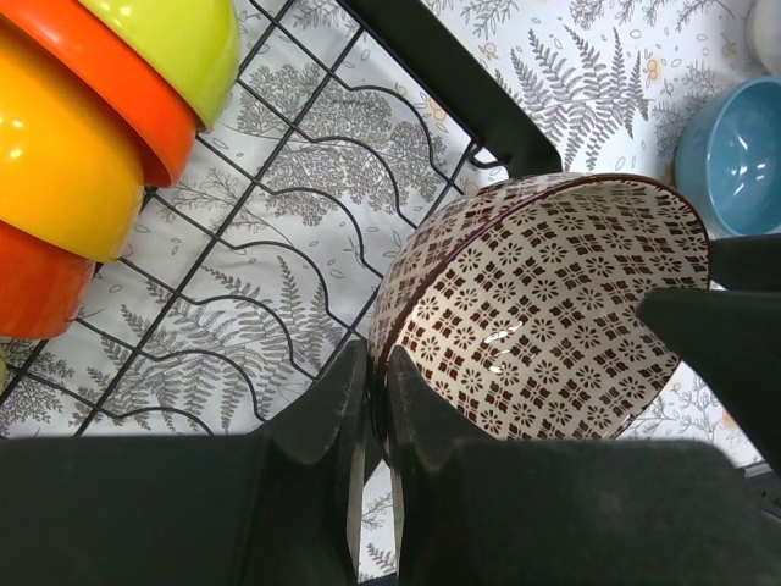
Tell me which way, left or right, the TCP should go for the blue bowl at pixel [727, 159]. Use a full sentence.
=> The blue bowl at pixel [727, 159] lies to the gripper's right.
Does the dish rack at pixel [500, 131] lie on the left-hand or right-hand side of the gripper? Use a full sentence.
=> From the hand's current position, the dish rack at pixel [500, 131] is to the right.
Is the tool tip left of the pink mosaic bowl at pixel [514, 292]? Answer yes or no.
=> yes
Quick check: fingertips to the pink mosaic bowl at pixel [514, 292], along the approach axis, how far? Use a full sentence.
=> The pink mosaic bowl at pixel [514, 292] lies ahead of the gripper tips, along the gripper axis, by 3.6 centimeters.
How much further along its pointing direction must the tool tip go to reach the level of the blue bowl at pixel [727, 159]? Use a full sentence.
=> The forward distance from the fingertips along the approach axis to the blue bowl at pixel [727, 159] is 24.8 centimeters.
